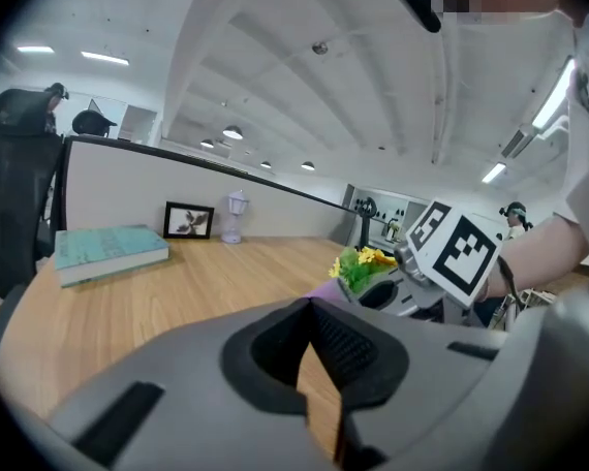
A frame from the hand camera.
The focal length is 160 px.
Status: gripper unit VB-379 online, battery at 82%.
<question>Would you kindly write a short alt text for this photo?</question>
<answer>A wide-angle view past a gripper's jaws shows a wooden table with a teal book, a small framed picture and a pale lantern in a bright white room.</answer>
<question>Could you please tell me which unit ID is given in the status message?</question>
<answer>Unit VB-379.</answer>
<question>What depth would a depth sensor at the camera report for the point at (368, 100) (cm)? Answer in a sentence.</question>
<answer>The camera is separated from the point at (368, 100) by 255.6cm.</answer>
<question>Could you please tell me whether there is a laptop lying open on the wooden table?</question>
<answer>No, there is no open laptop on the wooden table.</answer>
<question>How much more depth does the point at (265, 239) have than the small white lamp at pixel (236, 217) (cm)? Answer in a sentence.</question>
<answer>Seen from the camera, the point at (265, 239) lies further off than the small white lamp at pixel (236, 217) by about 14.7cm.</answer>
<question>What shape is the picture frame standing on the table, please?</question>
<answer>The picture frame is rectangular.</answer>
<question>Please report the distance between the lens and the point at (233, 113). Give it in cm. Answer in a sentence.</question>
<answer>Seen from the camera, the point at (233, 113) lies at a depth of 387.0cm.</answer>
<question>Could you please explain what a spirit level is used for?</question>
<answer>A spirit level is used to check whether a surface is perfectly horizontal or vertical.</answer>
